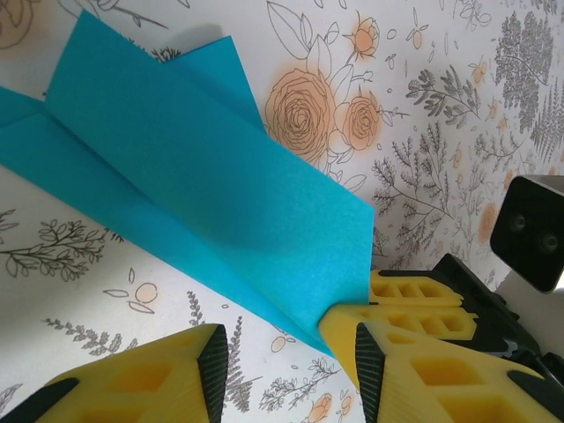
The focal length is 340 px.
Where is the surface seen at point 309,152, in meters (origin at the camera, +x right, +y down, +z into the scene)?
(0.011, -0.027, 0.152)

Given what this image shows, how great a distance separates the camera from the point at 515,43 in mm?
288

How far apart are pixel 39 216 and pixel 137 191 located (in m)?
0.026

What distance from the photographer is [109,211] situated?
101 mm

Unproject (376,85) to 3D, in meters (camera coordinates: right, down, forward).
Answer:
(0.047, -0.064, 0.174)

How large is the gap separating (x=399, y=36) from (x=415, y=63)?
0.070 ft

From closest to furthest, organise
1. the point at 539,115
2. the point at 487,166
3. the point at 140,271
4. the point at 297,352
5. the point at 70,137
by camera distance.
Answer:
the point at 70,137
the point at 140,271
the point at 297,352
the point at 487,166
the point at 539,115

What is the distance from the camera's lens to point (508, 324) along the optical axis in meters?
0.148

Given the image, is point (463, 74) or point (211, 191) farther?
point (463, 74)

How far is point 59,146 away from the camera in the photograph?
89mm

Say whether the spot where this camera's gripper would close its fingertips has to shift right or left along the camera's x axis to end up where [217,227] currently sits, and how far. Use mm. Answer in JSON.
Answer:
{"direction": "left", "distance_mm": 23}

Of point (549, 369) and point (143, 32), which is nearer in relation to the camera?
point (143, 32)

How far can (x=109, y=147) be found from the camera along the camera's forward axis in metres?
0.091

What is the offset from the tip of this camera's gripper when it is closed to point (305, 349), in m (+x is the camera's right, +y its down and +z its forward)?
(0.009, 0.037, 0.083)

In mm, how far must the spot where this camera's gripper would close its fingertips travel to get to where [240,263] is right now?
35

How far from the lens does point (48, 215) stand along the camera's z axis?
0.302 ft

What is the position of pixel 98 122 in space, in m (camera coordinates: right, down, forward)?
(-0.048, -0.023, 0.088)

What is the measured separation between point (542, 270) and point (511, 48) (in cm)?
22.5

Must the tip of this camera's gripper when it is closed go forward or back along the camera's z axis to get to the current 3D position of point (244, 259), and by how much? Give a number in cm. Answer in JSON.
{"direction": "forward", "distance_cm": 2.6}

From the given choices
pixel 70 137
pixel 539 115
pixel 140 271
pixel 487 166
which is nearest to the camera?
pixel 70 137

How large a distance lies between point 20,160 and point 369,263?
115mm

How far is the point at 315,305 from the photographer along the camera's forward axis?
0.461 ft

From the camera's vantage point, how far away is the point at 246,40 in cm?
12.1

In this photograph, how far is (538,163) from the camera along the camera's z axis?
1.315 feet

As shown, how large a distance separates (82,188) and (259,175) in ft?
0.164

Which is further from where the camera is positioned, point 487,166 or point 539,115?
point 539,115

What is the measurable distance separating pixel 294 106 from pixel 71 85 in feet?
0.267
